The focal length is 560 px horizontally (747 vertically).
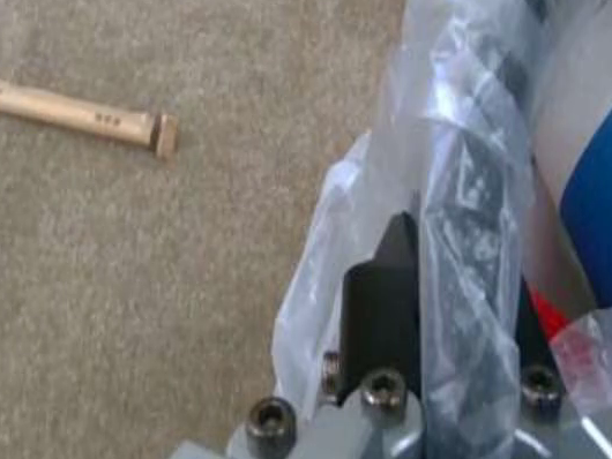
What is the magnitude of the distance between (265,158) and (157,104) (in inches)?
3.74

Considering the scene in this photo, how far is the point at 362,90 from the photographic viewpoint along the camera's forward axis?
0.501 metres

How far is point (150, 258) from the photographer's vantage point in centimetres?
42.5

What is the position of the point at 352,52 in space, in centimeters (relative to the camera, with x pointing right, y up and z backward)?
(4.5, 12.2, -51.9)

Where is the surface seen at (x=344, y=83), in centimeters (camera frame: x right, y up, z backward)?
(3.6, 9.8, -50.3)

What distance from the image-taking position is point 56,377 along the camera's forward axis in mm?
387

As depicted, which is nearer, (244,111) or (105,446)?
(105,446)

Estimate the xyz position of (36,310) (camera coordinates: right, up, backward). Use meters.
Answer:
(-0.182, -0.042, -0.404)

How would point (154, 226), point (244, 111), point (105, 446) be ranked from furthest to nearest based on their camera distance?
point (244, 111), point (154, 226), point (105, 446)

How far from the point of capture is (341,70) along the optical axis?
0.509m

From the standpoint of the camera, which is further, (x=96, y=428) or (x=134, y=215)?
(x=134, y=215)

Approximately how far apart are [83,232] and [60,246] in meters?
0.017

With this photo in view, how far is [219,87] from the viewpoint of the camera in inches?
19.37

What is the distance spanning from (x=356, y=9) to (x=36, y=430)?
37.6cm

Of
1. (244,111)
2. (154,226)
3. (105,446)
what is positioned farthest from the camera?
(244,111)

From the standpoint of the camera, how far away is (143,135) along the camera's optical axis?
17.75 inches

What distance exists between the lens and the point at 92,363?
15.41 inches

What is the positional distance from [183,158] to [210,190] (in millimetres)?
32

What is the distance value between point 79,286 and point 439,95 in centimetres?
35.5

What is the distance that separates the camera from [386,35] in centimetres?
53.0

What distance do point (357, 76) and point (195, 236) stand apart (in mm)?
183

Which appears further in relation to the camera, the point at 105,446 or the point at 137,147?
the point at 137,147

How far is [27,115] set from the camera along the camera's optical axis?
459mm
